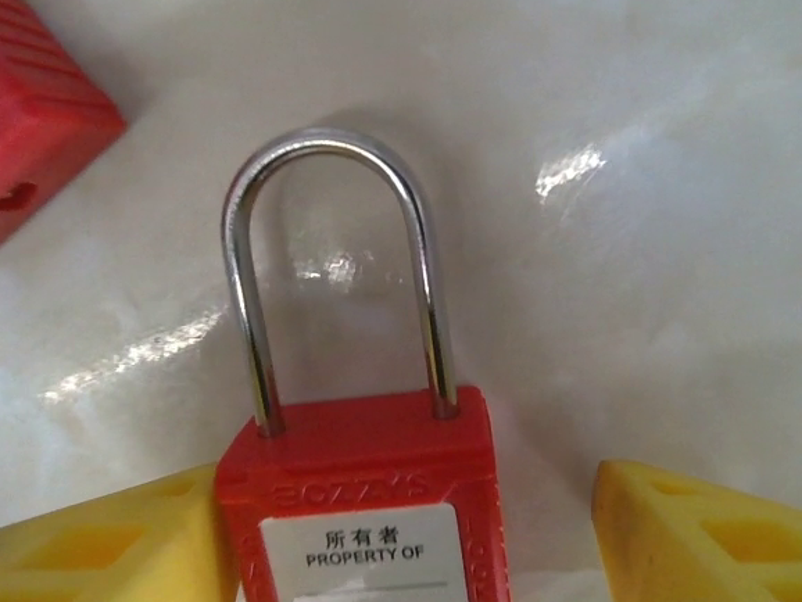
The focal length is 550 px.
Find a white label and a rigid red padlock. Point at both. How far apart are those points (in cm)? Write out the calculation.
White label: pixel (378, 559), depth ≈ 7.7 cm
Rigid red padlock: pixel (358, 504), depth ≈ 7.5 cm
Offset across the image ≈ 0.9 cm
Depth offset = 7.7 - 7.5 = 0.2 cm
Total distance = √(offset across the image² + depth offset²) = √(0.9² + 0.2²) = 0.9 cm
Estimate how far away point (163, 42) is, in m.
0.081
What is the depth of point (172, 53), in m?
0.082
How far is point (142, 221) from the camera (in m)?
0.087
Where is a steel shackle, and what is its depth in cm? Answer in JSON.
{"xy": [303, 143], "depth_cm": 7.7}
